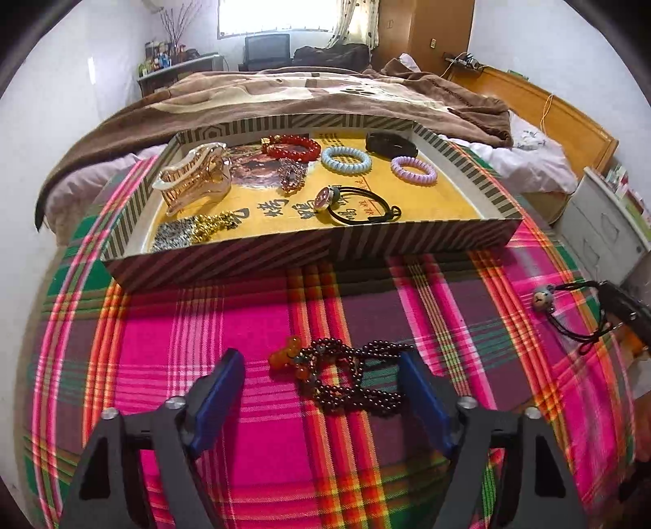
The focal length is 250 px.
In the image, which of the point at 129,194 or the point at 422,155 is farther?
the point at 422,155

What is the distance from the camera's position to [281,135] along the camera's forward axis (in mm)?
279

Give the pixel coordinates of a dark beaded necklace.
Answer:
(350,378)

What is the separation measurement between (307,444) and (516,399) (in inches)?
4.97

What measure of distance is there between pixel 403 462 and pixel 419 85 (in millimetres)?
1717

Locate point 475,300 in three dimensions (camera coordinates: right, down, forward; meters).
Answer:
(0.106, 0.011, 0.151)

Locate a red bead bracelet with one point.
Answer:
(293, 147)

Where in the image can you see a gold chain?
(211,226)

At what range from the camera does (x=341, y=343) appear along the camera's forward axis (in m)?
0.127

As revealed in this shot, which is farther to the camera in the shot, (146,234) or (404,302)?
(146,234)

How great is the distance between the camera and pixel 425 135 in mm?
272

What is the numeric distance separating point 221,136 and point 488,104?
131.1 cm

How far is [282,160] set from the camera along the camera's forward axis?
23.7cm

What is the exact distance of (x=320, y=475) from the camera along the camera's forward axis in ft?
0.291

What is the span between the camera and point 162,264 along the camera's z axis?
12.4 cm

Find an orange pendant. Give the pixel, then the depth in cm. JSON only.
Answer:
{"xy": [287, 356], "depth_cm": 11.6}

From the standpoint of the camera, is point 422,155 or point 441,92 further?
point 441,92

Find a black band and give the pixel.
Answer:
(390,144)

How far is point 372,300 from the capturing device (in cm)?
14.7

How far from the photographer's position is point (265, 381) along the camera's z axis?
115 millimetres

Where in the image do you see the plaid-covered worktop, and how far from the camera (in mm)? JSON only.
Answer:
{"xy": [252, 321], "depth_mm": 134}

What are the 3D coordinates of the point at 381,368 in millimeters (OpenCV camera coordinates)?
(30, 43, 122)

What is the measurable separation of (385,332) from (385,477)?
7.9cm
